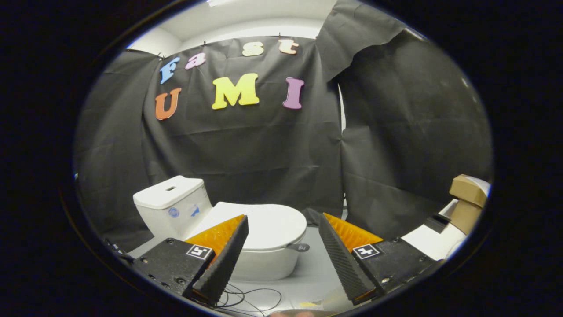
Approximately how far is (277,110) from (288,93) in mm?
191

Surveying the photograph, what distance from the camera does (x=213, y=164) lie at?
1.078m

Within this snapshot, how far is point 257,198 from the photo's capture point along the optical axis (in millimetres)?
1179

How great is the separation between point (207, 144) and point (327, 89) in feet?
3.621

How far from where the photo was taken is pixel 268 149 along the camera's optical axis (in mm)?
1116

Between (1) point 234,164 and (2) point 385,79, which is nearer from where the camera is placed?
(2) point 385,79

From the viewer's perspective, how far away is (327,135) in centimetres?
104.1

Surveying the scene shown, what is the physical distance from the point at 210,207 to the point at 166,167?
0.856 m

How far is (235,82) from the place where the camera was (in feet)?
3.185

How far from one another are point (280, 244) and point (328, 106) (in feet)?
3.489

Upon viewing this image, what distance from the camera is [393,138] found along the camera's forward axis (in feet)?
1.788

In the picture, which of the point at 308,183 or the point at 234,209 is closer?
the point at 234,209

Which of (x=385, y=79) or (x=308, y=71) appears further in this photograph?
(x=308, y=71)

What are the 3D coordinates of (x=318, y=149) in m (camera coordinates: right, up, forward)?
(0.257, 0.104, 1.092)

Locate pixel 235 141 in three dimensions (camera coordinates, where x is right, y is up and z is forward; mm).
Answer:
(-391, 177, 1066)

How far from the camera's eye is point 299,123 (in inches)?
43.78

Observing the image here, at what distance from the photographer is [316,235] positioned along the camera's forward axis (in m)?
0.925
